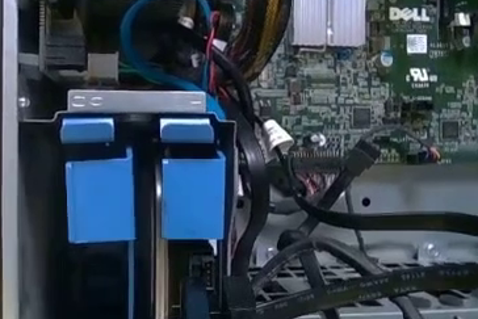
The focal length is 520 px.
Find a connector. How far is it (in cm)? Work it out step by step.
Location: (279, 139)
Edges: (262, 126), (287, 150)
Apparent size = √((287 − 262)² + (150 − 126)²) = 35 px
True size ≈ 1.5 cm
Depth = focal length × true size ÷ apparent size = 520 × 1.5 ÷ 35 = 22.3 cm
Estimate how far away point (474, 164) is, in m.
0.32
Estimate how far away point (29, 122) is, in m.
0.16
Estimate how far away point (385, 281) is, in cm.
18.1
